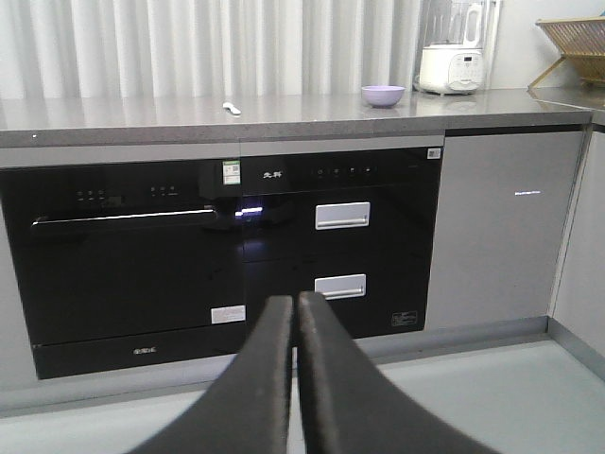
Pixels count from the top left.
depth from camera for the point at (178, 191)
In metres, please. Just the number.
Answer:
1.21
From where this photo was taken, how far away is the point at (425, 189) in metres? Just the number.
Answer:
1.36
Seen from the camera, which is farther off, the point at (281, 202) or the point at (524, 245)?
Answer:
point at (524, 245)
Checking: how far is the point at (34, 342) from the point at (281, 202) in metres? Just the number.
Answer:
0.76
